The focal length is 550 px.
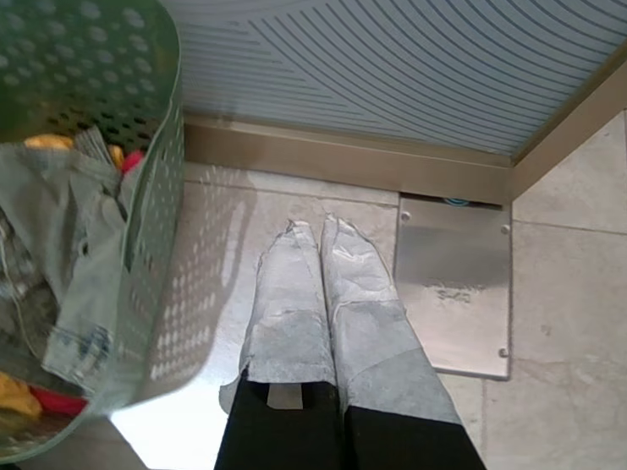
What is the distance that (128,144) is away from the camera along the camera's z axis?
67.5 centimetres

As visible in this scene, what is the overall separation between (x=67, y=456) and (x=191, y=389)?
0.177 meters

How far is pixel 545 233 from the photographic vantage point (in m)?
0.801

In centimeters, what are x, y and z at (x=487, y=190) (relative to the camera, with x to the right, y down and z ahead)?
(23.4, -5.8, 76.0)

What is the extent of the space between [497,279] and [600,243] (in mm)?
166

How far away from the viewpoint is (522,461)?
2.391 ft

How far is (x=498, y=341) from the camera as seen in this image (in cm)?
75.9

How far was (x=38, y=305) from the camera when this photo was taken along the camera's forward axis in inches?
21.94

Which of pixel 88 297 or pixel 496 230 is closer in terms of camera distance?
pixel 88 297

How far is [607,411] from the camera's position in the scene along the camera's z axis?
755 millimetres

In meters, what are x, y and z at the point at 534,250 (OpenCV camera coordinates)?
(0.309, 0.024, 0.792)

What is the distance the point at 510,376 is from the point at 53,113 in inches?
27.08

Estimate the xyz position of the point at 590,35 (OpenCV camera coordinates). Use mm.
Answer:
(232, -168, 485)

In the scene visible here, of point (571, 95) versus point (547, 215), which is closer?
point (571, 95)

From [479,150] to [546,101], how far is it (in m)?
0.120

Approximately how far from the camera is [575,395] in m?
0.752

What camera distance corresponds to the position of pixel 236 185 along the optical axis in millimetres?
765

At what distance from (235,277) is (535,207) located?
43.8cm

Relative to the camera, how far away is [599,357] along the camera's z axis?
2.528 ft

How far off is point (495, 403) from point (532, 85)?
416 millimetres

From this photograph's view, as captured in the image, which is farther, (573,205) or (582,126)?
(573,205)
